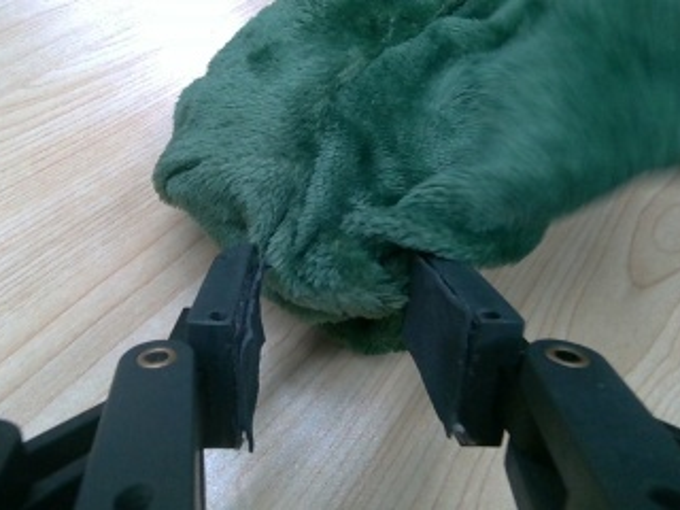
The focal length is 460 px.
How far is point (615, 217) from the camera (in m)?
0.165
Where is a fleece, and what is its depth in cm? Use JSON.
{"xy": [400, 128], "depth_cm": 9.9}
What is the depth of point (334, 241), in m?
0.092
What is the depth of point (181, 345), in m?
0.072
